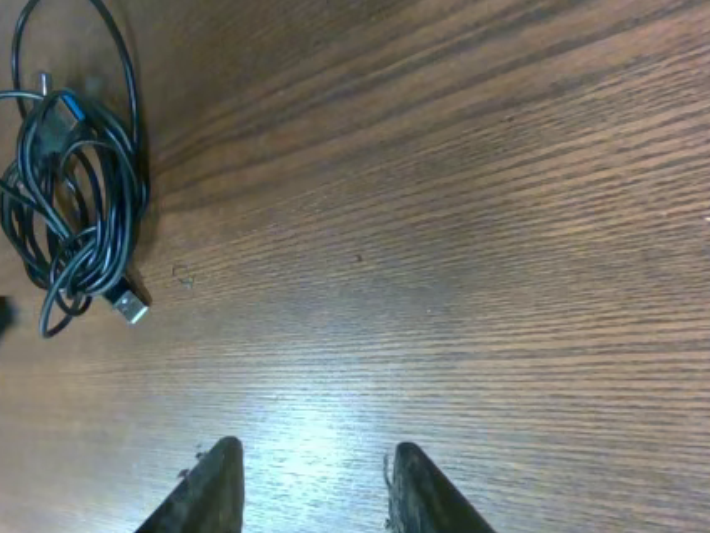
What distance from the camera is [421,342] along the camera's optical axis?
0.592 ft

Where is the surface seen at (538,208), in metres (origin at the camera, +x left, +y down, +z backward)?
(-0.049, -0.016, -0.149)

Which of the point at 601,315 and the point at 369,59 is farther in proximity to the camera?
the point at 369,59

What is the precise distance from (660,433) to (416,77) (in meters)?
0.117

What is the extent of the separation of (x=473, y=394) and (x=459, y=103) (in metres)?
0.088

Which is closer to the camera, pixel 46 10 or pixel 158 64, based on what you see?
pixel 158 64

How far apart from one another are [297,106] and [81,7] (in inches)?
5.96

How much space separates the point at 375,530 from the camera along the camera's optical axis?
0.209 metres

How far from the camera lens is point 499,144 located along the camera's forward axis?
15.2cm

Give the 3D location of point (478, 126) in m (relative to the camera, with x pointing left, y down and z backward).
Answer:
(-0.034, -0.039, -0.155)

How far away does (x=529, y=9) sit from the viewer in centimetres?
14.1

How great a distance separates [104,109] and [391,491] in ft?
0.682

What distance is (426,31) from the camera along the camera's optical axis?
0.519ft

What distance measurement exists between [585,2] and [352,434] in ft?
0.516

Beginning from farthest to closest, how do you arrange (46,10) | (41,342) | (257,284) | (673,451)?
(41,342)
(46,10)
(257,284)
(673,451)

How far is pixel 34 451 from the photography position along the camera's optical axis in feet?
1.373

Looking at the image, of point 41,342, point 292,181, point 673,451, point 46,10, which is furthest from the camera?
point 41,342

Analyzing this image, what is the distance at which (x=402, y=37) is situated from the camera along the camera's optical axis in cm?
16.3

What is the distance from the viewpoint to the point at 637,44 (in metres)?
0.129

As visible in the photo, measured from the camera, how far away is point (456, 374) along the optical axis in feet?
0.572

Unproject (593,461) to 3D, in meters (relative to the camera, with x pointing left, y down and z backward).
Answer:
(-0.066, 0.054, -0.154)

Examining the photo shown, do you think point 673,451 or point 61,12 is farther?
point 61,12

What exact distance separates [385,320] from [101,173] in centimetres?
17.0
